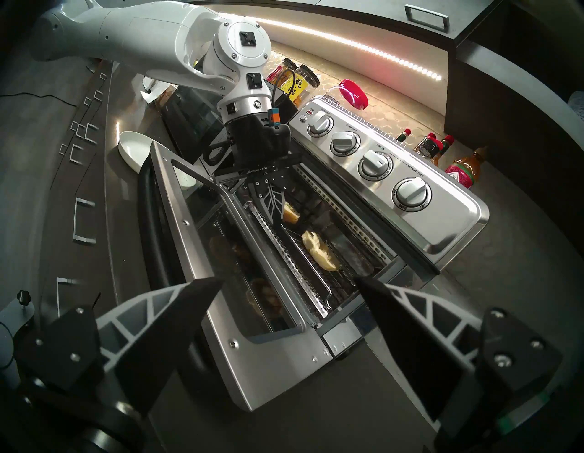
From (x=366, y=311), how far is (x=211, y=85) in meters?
0.374

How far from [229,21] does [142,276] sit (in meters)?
0.329

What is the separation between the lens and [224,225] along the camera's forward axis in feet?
1.487

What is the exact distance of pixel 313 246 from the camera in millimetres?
370

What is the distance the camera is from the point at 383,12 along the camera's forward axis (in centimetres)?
43.3

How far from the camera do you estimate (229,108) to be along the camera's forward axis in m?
0.283

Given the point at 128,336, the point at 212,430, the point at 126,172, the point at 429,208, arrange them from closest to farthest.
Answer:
1. the point at 128,336
2. the point at 212,430
3. the point at 429,208
4. the point at 126,172

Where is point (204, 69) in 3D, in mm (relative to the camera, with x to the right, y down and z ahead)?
(-116, -211, 280)

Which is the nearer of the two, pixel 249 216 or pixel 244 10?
pixel 249 216

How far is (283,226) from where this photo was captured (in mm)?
407

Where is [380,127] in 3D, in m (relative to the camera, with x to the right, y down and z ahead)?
(0.317, -0.327, 0.741)

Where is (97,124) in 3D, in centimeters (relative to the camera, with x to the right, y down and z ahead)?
(-55.6, -28.3, 54.7)

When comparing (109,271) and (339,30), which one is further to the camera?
(339,30)

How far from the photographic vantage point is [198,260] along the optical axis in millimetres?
222

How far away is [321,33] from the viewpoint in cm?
75.0

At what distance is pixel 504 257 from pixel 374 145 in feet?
1.611

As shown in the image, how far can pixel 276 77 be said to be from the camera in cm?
78.0

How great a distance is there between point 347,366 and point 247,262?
0.289m

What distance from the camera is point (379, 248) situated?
1.027 feet

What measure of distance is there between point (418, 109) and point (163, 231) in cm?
81.9

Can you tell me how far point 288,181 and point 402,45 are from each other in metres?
0.491

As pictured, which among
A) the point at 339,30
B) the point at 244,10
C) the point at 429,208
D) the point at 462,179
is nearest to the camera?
the point at 429,208
